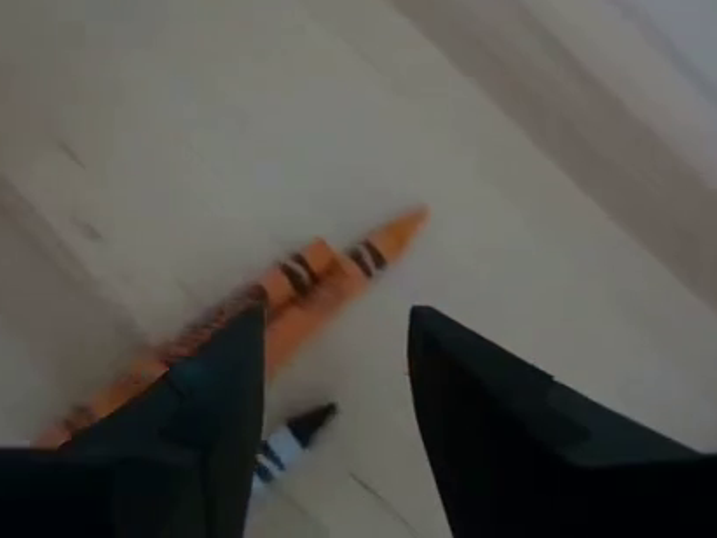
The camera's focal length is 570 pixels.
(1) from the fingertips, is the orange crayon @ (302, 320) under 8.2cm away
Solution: yes
